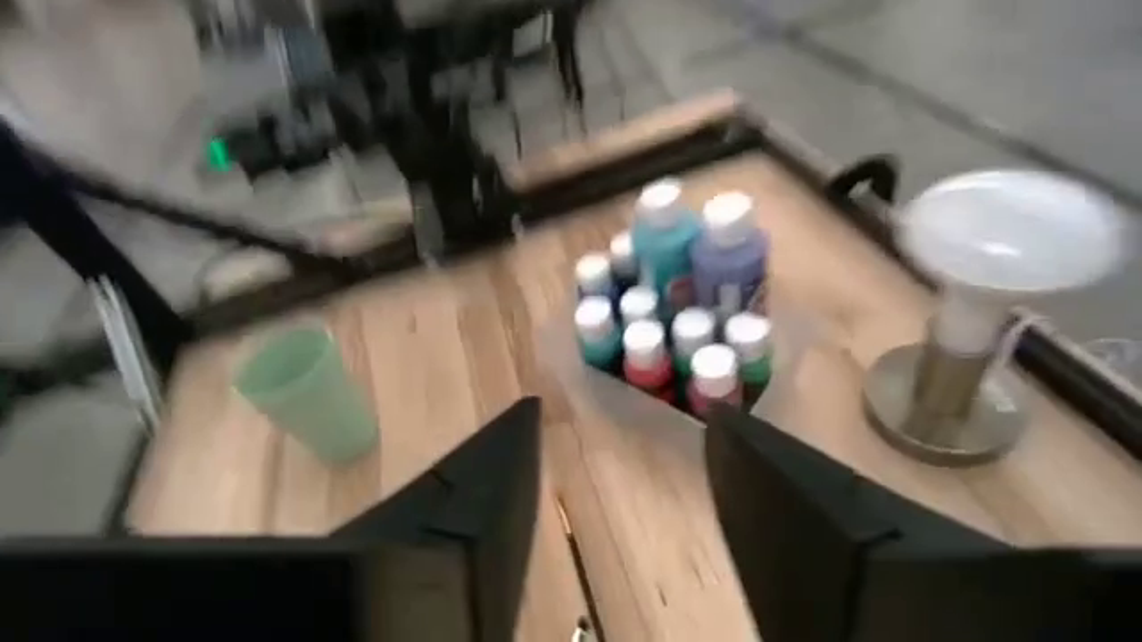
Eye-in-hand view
Question: From this photo, how wide is the red paint bottle located at (648,371) (millimetres)?
Answer: 30 mm.

Question: wondering how long the red paint bottle located at (648,371) is
Report lengths in millimetres.
Answer: 50 mm.

Question: How far is the teal bottle located at (668,229) to the red paint bottle located at (648,371) (millimetres)?
Answer: 98 mm.

